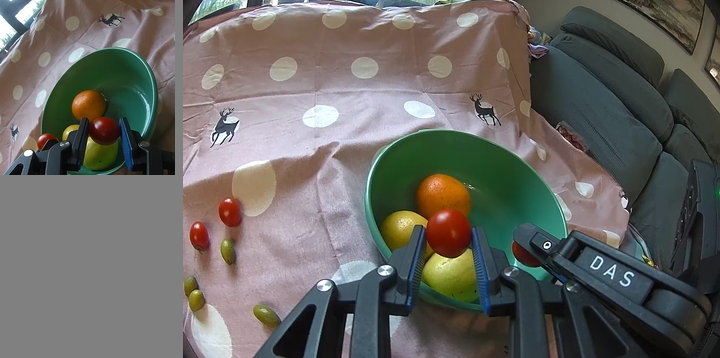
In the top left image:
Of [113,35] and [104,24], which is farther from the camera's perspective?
[104,24]

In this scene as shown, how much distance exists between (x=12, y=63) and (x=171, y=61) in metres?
0.639

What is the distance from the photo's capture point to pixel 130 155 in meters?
0.067

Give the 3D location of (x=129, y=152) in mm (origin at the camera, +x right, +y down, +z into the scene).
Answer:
(26, 42, 68)

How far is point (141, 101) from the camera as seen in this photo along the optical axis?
0.591 ft

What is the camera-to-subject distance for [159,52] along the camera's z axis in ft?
0.723

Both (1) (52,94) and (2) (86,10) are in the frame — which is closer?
(1) (52,94)

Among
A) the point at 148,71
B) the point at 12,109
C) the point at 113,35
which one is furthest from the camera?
the point at 12,109

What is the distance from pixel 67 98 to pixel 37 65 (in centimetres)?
34.9

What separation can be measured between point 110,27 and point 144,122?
36.4 centimetres

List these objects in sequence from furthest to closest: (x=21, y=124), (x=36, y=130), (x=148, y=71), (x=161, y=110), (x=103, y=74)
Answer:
(x=21, y=124)
(x=36, y=130)
(x=103, y=74)
(x=161, y=110)
(x=148, y=71)

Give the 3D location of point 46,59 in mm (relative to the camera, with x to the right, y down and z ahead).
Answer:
(-181, -122, 508)

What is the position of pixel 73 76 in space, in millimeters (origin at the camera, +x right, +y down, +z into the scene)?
(-27, -21, 242)

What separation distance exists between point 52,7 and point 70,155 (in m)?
0.641

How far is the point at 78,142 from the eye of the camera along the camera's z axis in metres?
0.081

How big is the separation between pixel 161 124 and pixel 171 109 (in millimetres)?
28

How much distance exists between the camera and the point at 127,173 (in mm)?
136

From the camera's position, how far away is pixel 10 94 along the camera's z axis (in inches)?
20.12

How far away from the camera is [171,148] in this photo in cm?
11.8

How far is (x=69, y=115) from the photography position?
24.0cm

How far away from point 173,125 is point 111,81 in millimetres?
138

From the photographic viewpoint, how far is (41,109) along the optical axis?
37.8 centimetres

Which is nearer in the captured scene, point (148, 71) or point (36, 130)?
point (148, 71)
